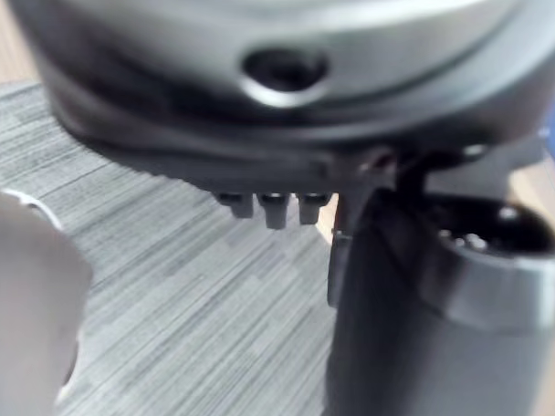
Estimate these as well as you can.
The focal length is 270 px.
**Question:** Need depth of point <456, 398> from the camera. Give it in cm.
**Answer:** Estimated at 3.9 centimeters.

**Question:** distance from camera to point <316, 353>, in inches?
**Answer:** Maybe 25.6 inches.

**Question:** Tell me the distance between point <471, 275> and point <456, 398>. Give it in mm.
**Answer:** Best guess: 20 millimeters.

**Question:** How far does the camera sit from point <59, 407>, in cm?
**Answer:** About 45.4 centimeters from the camera.

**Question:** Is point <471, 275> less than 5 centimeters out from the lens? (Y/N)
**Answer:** Y

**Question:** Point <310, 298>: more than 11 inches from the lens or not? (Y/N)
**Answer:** Y

